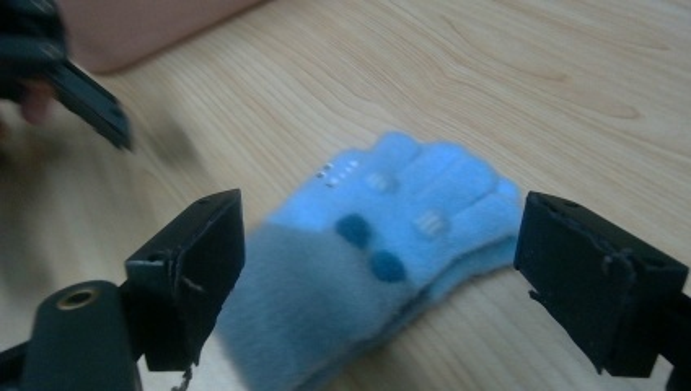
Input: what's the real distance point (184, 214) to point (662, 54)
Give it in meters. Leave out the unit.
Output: 0.272
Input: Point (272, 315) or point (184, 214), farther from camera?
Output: point (272, 315)
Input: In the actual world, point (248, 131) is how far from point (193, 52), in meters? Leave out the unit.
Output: 0.102
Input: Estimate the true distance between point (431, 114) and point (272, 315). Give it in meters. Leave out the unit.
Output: 0.138
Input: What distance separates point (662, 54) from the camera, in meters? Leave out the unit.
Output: 0.207
